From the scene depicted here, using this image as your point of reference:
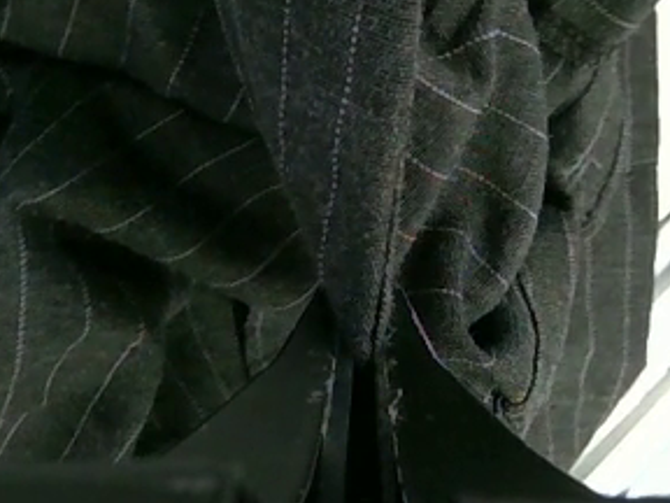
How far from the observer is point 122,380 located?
0.182 metres

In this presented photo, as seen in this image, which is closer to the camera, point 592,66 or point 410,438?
point 410,438

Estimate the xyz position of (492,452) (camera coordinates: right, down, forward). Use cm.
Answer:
(1.4, 1.8, 8.3)

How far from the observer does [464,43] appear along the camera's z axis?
150mm

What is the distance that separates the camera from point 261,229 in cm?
17.8

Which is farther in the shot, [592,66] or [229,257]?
[592,66]

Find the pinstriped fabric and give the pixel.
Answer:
(180, 98)

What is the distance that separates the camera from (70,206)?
0.171m

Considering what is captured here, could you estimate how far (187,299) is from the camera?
199 mm

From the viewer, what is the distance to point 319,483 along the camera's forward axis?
0.255 feet

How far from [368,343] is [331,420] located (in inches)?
0.93

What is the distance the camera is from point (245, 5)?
0.372ft

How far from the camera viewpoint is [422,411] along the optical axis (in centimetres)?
9.4

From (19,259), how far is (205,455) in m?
0.100

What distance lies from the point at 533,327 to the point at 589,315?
0.059 meters

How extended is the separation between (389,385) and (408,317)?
0.029 meters

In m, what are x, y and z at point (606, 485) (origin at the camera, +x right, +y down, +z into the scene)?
(0.095, 0.081, 0.320)
